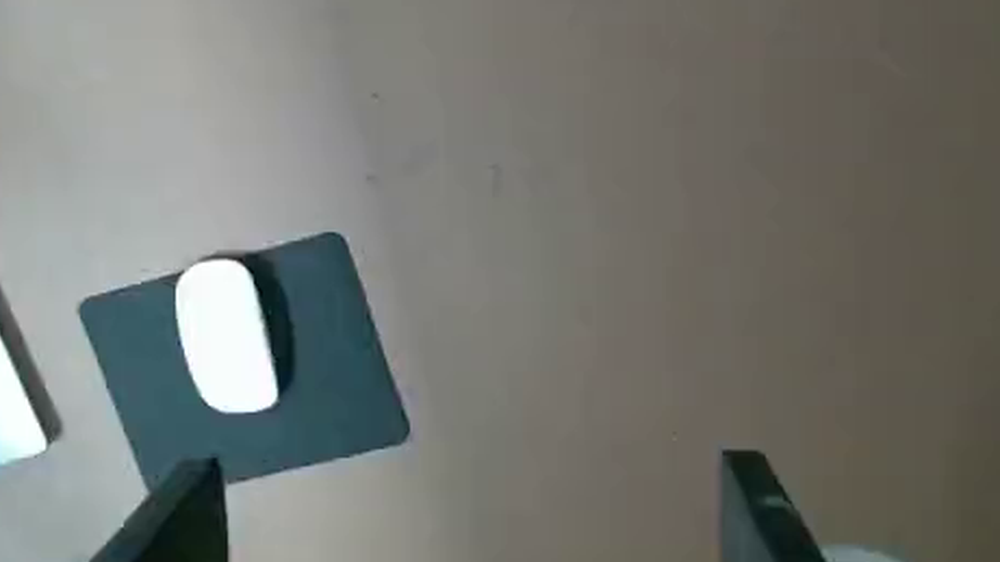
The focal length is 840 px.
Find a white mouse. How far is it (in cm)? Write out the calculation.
Location: (222, 320)
Edge pixels: (209, 262), (239, 413)
Size in pixels = √((239 − 209)² + (413 − 262)²) = 154 px
True size ≈ 11.0 cm
Distance from the camera = focal length × true size ÷ size in pixels = 840 × 11.0 ÷ 154 = 60.0 cm
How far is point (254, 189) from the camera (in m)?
0.576
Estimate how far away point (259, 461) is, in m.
0.614
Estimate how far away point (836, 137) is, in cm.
54.6
